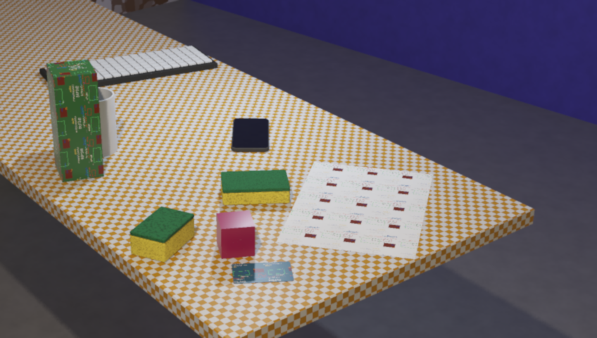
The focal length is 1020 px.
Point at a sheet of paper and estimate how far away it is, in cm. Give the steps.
Position in the image: (359, 210)
Endpoints: (296, 201), (423, 216)
Apparent size = √((423 - 296)² + (216 - 201)²) = 128 px
Physical size ≈ 20.8 cm
Distance = focal length · physical size / apparent size = 1020 · 20.8 / 128 = 165.8 cm
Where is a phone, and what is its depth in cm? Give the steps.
Position in the image: (250, 135)
Endpoints: (231, 135), (268, 135)
Apparent size = 268 - 231 = 37 px
Physical size ≈ 6.8 cm
Distance = focal length · physical size / apparent size = 1020 · 6.8 / 37 = 187.5 cm
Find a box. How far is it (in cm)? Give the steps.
Position in the image: (75, 120)
Endpoints: (70, 61), (81, 179)
Apparent size = √((81 - 70)² + (179 - 61)²) = 119 px
Physical size ≈ 19.8 cm
Distance = focal length · physical size / apparent size = 1020 · 19.8 / 119 = 169.7 cm
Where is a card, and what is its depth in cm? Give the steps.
Position in the image: (262, 272)
Endpoints: (232, 273), (291, 271)
Apparent size = √((291 - 232)² + (273 - 271)²) = 59 px
Physical size ≈ 8.5 cm
Distance = focal length · physical size / apparent size = 1020 · 8.5 / 59 = 146.9 cm
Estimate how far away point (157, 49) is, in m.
2.342
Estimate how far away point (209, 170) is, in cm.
176.8
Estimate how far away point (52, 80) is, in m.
1.644
